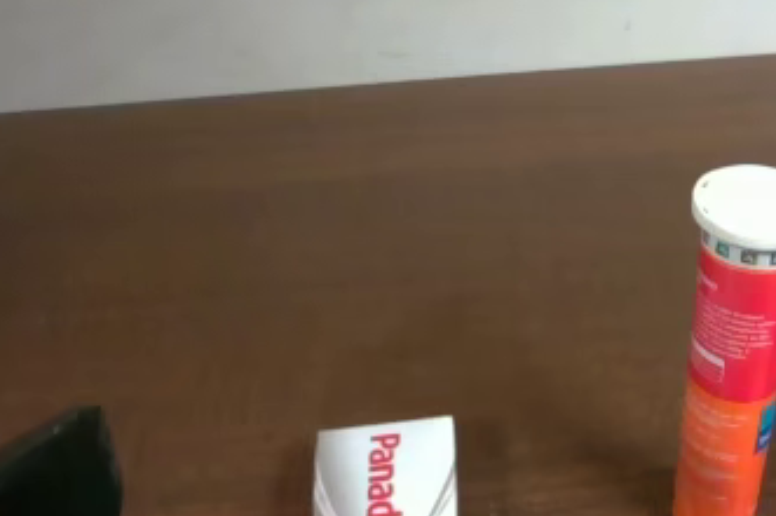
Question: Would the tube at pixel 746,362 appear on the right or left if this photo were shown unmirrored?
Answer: Right

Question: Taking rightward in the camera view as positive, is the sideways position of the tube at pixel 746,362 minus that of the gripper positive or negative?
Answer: Positive

